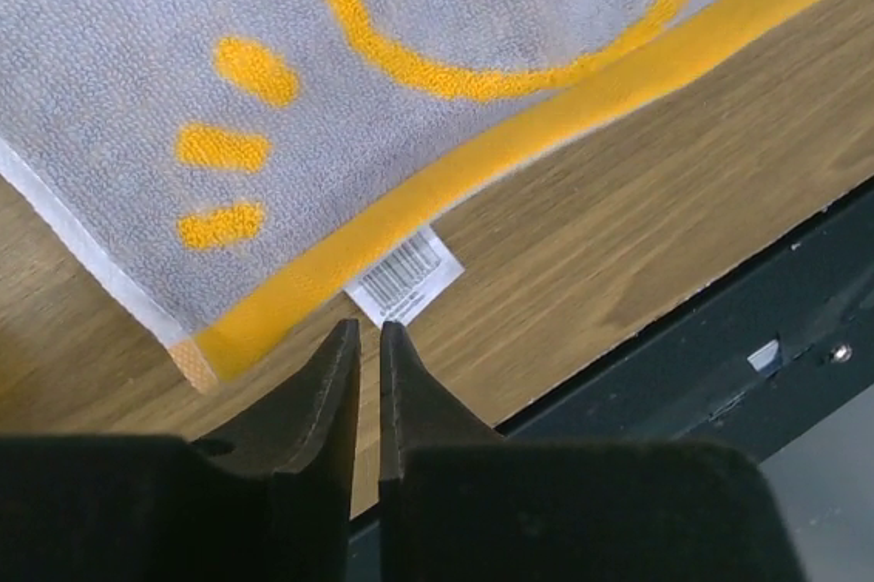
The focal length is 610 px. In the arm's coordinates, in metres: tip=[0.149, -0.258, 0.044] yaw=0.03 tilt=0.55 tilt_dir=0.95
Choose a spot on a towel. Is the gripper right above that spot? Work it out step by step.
Towel: at (235, 81)
Going straight down, the gripper lands at: (348, 298)
Gap right in the image ≈ -0.023 m
Gap up in the image ≈ 0.059 m
Image right, in the arm's axes = (cos(yaw), sin(yaw)) = (cos(0.03), sin(0.03)) = (1.000, 0.030)
Image up, in the arm's axes = (-sin(yaw), cos(yaw)) = (-0.030, 1.000)
Move = gap right × image right + gap up × image up = -0.023 × (1.000, 0.030) + 0.059 × (-0.030, 1.000) = (-0.025, 0.058) m
Goal = tip + move = (0.149, -0.258) + (-0.025, 0.058) = (0.124, -0.200) m
Length of the move = √((-0.025)² + 0.058²) = 0.063 m
Lined up (within 0.02 m)? 0.063 ≥ 0.02, so no
